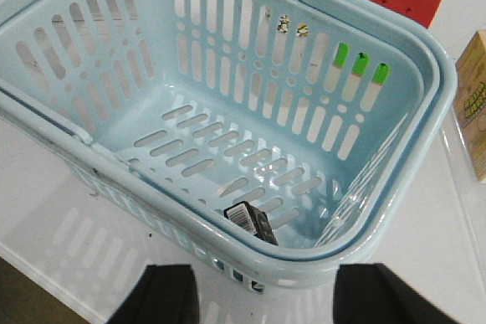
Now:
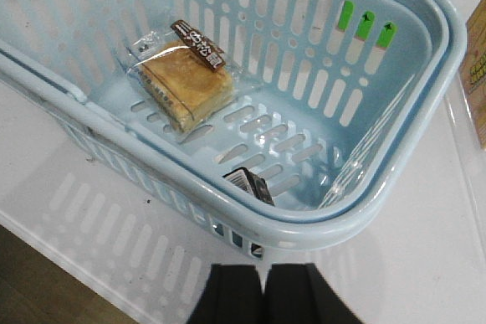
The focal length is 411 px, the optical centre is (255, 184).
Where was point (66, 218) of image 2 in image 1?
[68, 253]
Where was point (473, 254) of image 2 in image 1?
[474, 286]
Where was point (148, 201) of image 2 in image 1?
[150, 235]
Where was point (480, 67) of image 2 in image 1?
[473, 102]
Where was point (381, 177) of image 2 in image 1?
[378, 212]
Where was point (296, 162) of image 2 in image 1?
[296, 195]
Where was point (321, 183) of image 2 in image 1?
[321, 216]
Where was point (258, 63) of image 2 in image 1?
[258, 99]
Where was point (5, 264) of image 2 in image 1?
[5, 296]
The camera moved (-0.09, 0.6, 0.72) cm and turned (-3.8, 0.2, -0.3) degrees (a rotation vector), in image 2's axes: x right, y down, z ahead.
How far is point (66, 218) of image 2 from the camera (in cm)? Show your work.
In image 1: (68, 253)
Lens distortion: small
Without the rotation = (68, 253) rotated by (3.8, -0.2, 0.3) degrees = (68, 224)
Parallax in y = 224 - 218 = 6 px, too small to triangulate
Depth: about 39.5 cm
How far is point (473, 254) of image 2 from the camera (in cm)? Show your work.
In image 1: (474, 286)
Lens distortion: small
Without the rotation = (474, 286) rotated by (3.8, -0.2, 0.3) degrees = (469, 258)
Parallax in x = 469 - 473 = -4 px, too small to triangulate
Depth: about 41.1 cm
